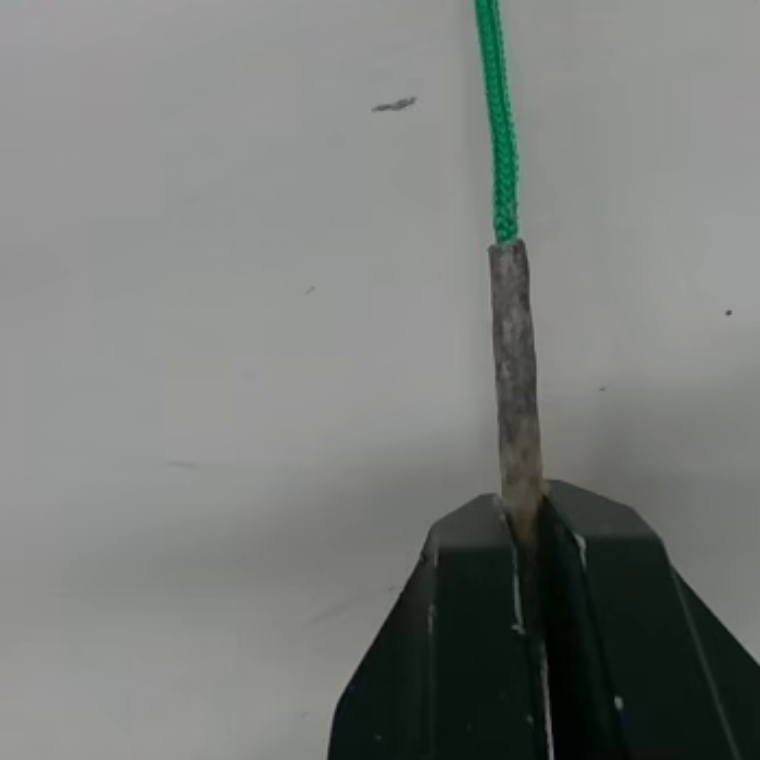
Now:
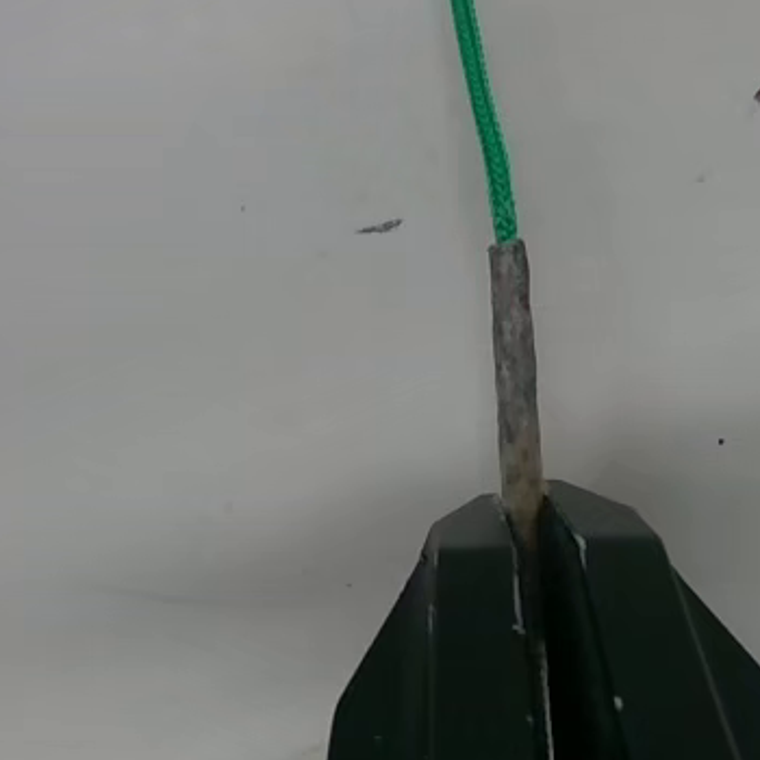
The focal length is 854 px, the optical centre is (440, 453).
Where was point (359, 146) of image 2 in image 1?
[371, 27]
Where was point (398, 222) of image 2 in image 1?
[410, 101]
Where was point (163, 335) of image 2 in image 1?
[179, 212]
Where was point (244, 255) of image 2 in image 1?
[258, 133]
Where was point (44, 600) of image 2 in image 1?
[65, 470]
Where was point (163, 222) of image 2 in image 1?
[178, 102]
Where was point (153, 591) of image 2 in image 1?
[172, 461]
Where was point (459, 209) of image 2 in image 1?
[471, 89]
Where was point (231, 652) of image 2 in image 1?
[250, 518]
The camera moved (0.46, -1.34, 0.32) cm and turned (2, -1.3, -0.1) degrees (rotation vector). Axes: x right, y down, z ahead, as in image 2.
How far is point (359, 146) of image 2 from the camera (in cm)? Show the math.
In image 1: (371, 27)
Lens distortion: small
With the camera's turn undone = (371, 27) rotated by (-2, 1.3, 0.1) degrees = (392, 64)
Disparity in y = 64 - 146 = -82 px
Pixels from centre = 64 - 453 = -389 px
Depth = (focal length · move down - pixels from centre · move ahead) / disparity = (854 · (-1.34) - (-389) · 0.32) / (-82) = (-1144.36 - (-124.48)) / (-82) = -1019.88 / (-82) = 12.4 cm
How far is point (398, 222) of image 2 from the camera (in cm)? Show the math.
In image 1: (410, 101)
Lens distortion: small
With the camera's turn undone = (410, 101) rotated by (-2, 1.3, 0.1) degrees = (430, 136)
Disparity in y = 136 - 222 = -86 px
Pixels from centre = 136 - 453 = -317 px
Depth = (focal length · move down - pixels from centre · move ahead) / disparity = (854 · (-1.34) - (-317) · 0.32) / (-86) = (-1144.36 - (-101.44)) / (-86) = -1042.92 / (-86) = 12.1 cm
